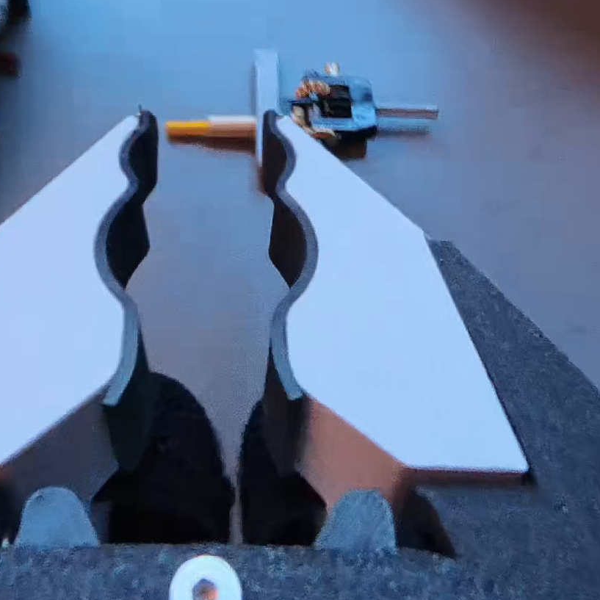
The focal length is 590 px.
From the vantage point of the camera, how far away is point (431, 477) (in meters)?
0.071

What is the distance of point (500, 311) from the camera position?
3.53 inches

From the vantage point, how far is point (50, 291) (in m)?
0.082

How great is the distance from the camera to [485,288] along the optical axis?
3.65 inches

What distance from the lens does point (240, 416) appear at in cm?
17.1

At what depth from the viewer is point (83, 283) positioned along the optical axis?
0.084 metres

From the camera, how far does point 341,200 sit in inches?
4.17
